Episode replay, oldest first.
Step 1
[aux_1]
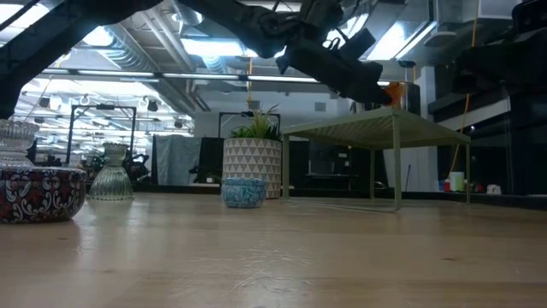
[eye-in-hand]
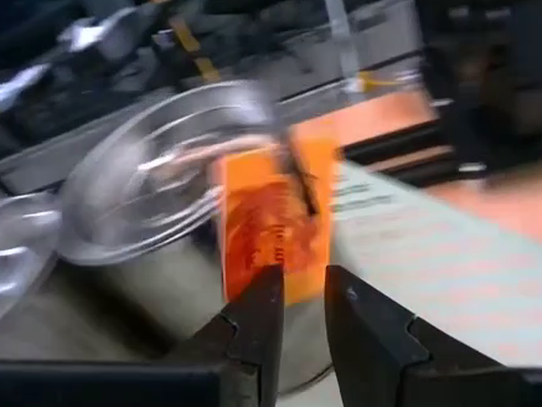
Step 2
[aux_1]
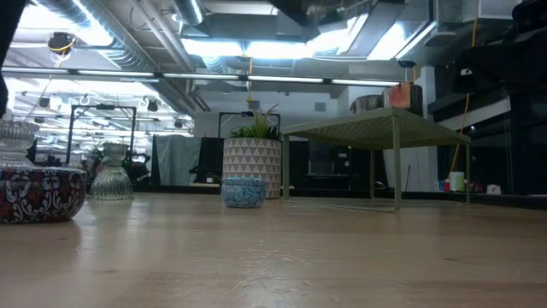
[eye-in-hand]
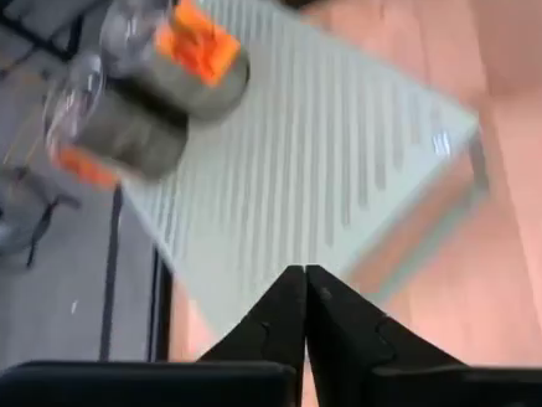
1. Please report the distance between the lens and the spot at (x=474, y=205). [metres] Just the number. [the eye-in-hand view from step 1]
0.333
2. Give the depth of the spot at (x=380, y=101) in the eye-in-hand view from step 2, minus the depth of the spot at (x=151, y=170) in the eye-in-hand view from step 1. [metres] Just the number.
0.096
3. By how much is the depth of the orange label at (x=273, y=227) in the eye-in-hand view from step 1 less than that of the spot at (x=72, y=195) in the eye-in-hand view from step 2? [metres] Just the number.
2.179
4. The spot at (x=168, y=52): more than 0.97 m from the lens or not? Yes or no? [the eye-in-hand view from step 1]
yes
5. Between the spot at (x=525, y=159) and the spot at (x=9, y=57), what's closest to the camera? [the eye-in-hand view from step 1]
spot at (x=525, y=159)
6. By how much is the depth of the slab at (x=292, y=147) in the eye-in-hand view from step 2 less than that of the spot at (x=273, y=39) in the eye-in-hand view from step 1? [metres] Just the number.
2.496
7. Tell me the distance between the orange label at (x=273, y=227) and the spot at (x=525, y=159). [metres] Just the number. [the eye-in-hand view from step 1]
0.304
